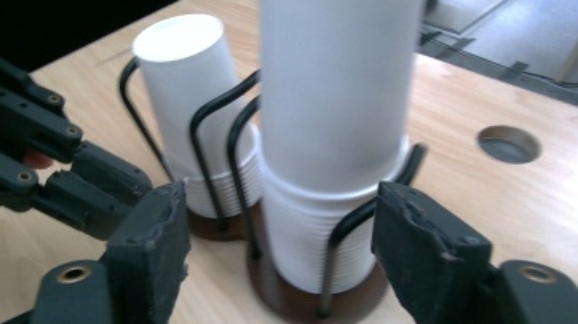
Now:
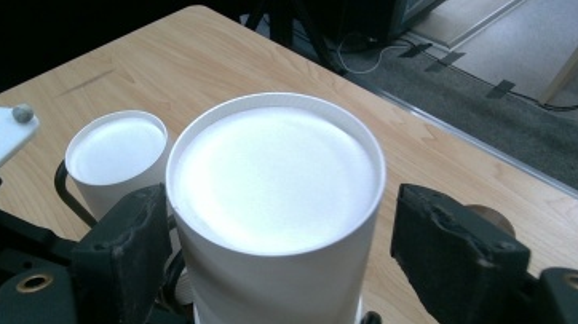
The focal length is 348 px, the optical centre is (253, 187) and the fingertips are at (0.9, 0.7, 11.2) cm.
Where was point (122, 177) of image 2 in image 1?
[188, 54]
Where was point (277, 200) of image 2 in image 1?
out of view
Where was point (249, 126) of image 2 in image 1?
out of view
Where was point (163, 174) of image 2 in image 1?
[222, 56]
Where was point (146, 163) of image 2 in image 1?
[208, 44]
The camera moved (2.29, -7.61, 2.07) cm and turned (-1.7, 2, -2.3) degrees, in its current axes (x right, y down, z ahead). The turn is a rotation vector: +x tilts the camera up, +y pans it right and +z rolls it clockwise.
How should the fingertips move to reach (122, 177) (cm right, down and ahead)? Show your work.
In image 1: (188, 54)
Lens distortion: small
Without the rotation = (188, 54) rotated by (1.7, -2, 2.3) degrees = (180, 38)
Disparity in y = 38 − 177 = -139 px
Pixels from centre = 38 − 187 = -149 px
Depth = (focal length × move down − pixels from centre × move ahead) ÷ disparity = (348 × (-7.61) − (-149) × 2.07) ÷ (-139) = (-2648.28 − (-308.43)) ÷ (-139) = -2339.85 ÷ (-139) = 16.8 cm
Right of the camera = (x − centre x) × depth ÷ focal length = (122 − 253) × 16.8 ÷ 348 = -6.3 cm
Down from the camera = (y − centre y) × depth ÷ focal length = (177 − 187) × 16.8 ÷ 348 = -0.5 cm
From the fingertips = (right, down, depth) − fingertips = (-6.3, -0.5, 16.8) − (0.9, 0.7, 11.2) = (-7.2, -1.2, 5.6) cm
If I closed now, would that point be between the fingertips? no
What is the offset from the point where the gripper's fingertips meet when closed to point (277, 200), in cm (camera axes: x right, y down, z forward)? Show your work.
In image 1: out of view, so can't triangulate
Depth by eye ≈ 8.5 cm
Right of the camera = (x − centre x) × depth ÷ focal length = (277 − 253) × 8.5 ÷ 348 = 0.6 cm
Down from the camera = (y − centre y) × depth ÷ focal length = (200 − 187) × 8.5 ÷ 348 = 0.3 cm
From the fingertips = (right, down, depth) − fingertips = (0.6, 0.3, 8.5) − (0.9, 0.7, 11.2) = (-0.3, -0.4, -2.7) cm
If I closed now, would that point be between the fingertips? maybe
